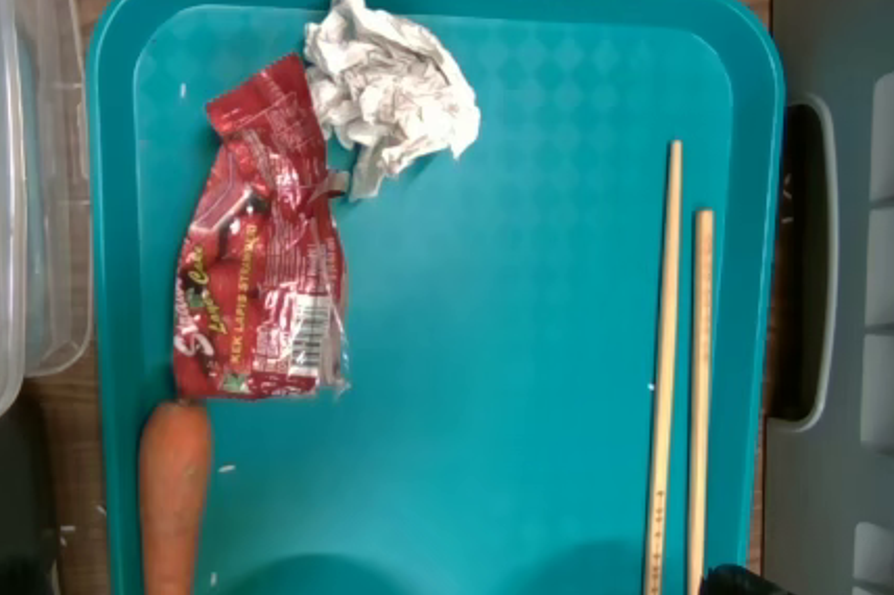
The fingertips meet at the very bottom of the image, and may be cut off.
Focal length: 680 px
teleop check: sideways distance from claw to the foil ball? Tell me briefly. Answer: Approximately 6 mm right.
To center the gripper on the carrot, go left or right? Tell me briefly. Answer: Looks like left.
If the hand keeps moving straight where it points, how far until the fingertips are level with the foil ball? Tell me briefly. Answer: Roughly 196 mm ahead of the tips.
How far forward is the carrot, measured from the fingertips along where the gripper points? Tell me briefly. Answer: Close to 155 mm.
Operator here: in the gripper camera, should I jog up or down to aim at the foil ball? Tell me briefly. Answer: I'd say up.
